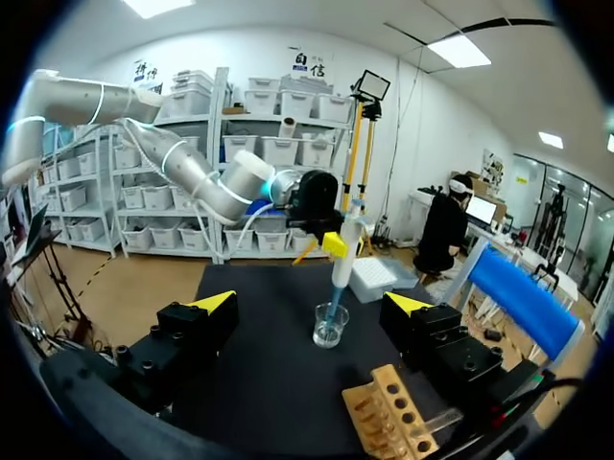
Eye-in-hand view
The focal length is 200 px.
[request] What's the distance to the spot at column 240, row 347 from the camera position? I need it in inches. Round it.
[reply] 13 inches
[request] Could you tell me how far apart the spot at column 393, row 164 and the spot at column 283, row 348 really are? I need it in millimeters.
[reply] 2573 millimeters
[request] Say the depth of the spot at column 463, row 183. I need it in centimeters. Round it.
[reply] 120 centimeters
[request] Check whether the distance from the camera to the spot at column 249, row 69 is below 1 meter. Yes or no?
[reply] no
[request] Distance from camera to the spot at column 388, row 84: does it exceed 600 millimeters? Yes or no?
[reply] yes
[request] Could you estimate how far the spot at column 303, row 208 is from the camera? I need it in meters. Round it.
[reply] 0.36 meters
